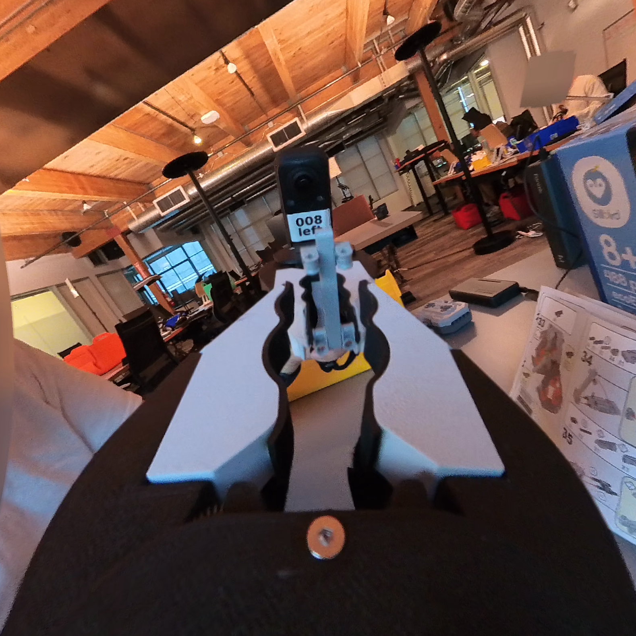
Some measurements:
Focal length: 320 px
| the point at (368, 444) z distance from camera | 77 millimeters. |
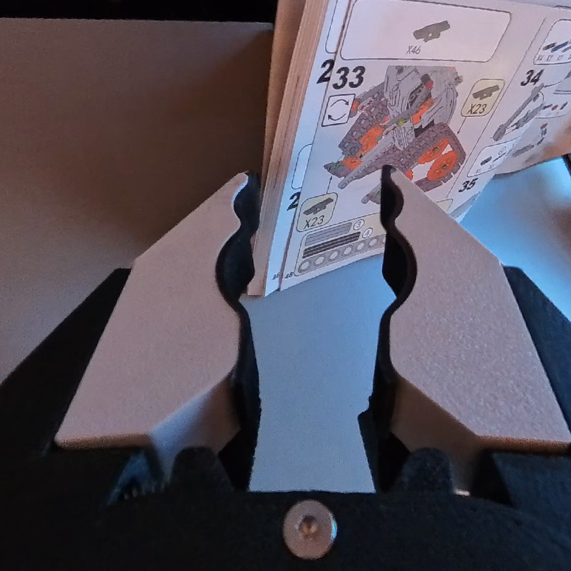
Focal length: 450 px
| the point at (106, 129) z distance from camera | 177 millimeters. |
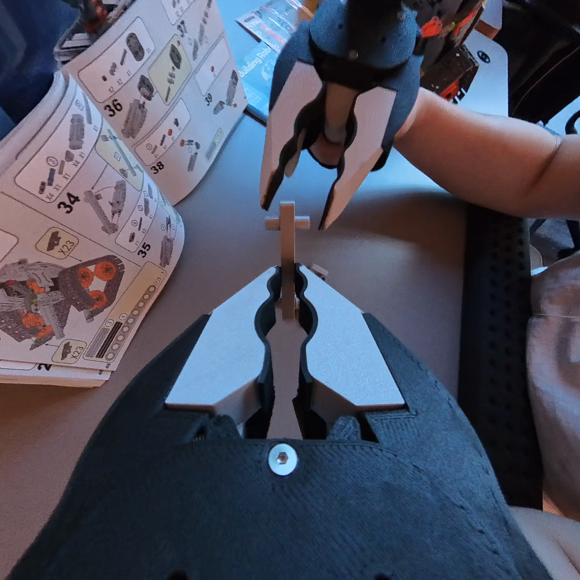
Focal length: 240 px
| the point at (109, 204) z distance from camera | 171 millimeters. |
